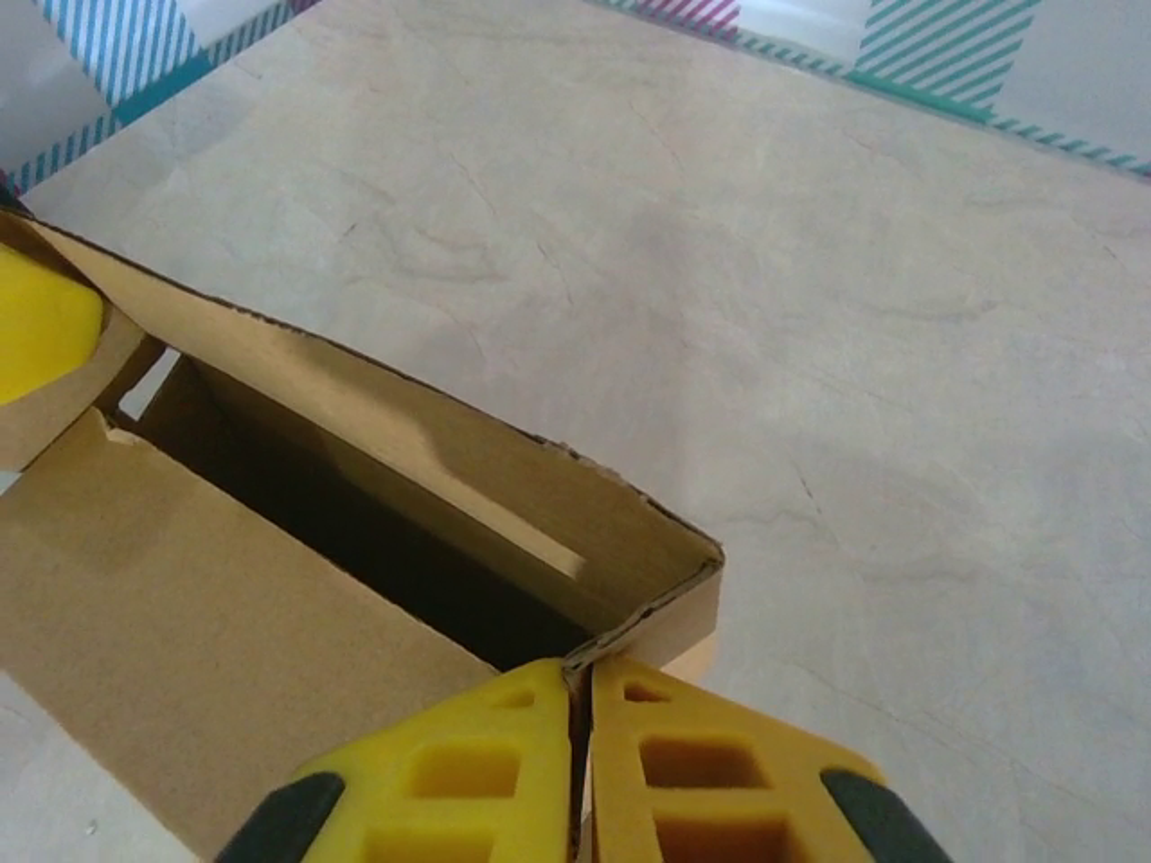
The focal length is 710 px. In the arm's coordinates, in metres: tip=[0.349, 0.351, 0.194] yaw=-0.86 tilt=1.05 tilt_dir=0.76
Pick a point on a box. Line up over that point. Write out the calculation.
Box: at (265, 561)
Where the gripper would land: (622, 822)
Gap right in the picture: about -0.063 m
Gap up in the picture: about 0.034 m
Picture right, in the arm's axes = (cos(yaw), sin(yaw)) = (cos(-0.86), sin(-0.86)) = (0.652, -0.758)
Picture up, in the arm's axes = (-sin(yaw), cos(yaw)) = (0.758, 0.652)
Move = gap right * picture right + gap up * picture up = -0.063 * (0.652, -0.758) + 0.034 * (0.758, 0.652) = (-0.015, 0.070) m
Goal = tip + move = (0.349, 0.351) + (-0.015, 0.070) = (0.334, 0.421) m
Distance to move = sqrt((-0.015)^2 + 0.070^2) = 0.072 m
Lined up to begin with (within 0.02 m)? 0.072 >= 0.02, so no
